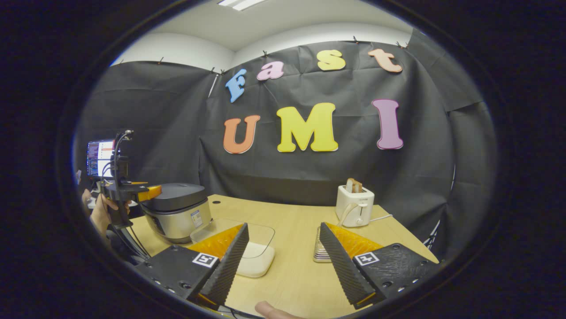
[request] Is the spot at [290, 83] more remote from the camera than the spot at [359, 78]? (yes/no)
[reply] yes
[request] Give me the range from the camera to the spot at [267, 198]. Give it in cm. Number only.
[reply] 91.2
[request] please estimate depth for the spot at [370, 143]
Give it in cm. Number only.
[reply] 63.1
[request] Between the spot at [174, 171] and the spot at [317, 73], which is at greater depth?
[reply] spot at [174, 171]
[request] I'm wondering how far the spot at [317, 73] is from the spot at [267, 198]. Give it in cm. Number only.
[reply] 99.5
[request] distance from the spot at [370, 143] to the spot at [174, 171]? Give it in cm. Number only.
[reply] 137.2
[request] Give me the direct distance from the spot at [290, 83] to the spot at [262, 158]. Give it in cm. Number only.
[reply] 61.7
[request] Give me the depth of the spot at [262, 158]. Give it in cm. Number only.
[reply] 90.6
